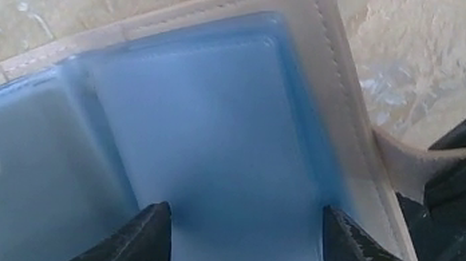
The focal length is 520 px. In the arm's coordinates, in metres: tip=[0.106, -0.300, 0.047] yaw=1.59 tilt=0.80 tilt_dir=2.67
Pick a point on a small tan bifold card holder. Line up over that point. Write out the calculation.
Small tan bifold card holder: at (216, 106)
Where the gripper would land: (244, 216)
Error right in the image ≈ -0.009 m
Error up in the image ≈ 0.032 m
Image right, in the arm's axes = (cos(yaw), sin(yaw)) = (cos(1.59), sin(1.59)) = (-0.019, 1.000)
Image up, in the arm's axes = (-sin(yaw), cos(yaw)) = (-1.000, -0.019)
Move = error right * image right + error up * image up = -0.009 * (-0.019, 1.000) + 0.032 * (-1.000, -0.019) = (-0.032, -0.010) m
New position = tip + move = (0.106, -0.300) + (-0.032, -0.010) = (0.074, -0.310) m
Length of the move = sqrt((-0.032)^2 + (-0.010)^2) = 0.034 m
Already lined up (within 0.02 m)? 0.034 >= 0.02, so no
